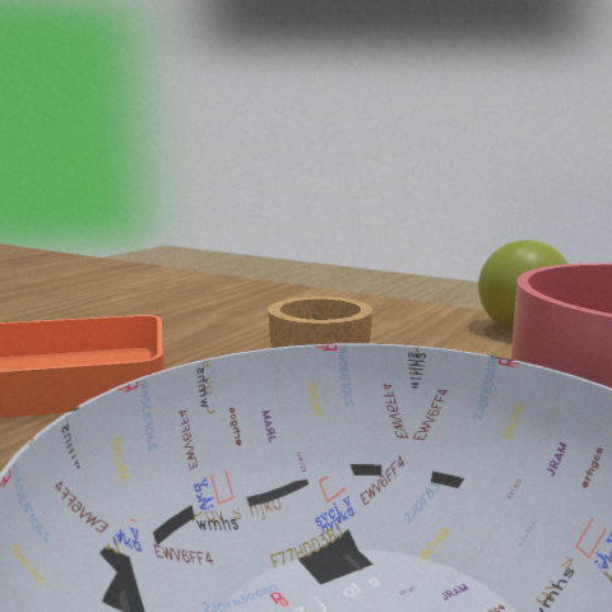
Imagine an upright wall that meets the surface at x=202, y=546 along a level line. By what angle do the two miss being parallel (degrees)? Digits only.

46

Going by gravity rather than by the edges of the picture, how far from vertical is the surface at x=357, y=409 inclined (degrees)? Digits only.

24

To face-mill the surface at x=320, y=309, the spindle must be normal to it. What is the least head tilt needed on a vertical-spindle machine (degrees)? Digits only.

88

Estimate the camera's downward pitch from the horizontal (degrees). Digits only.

15

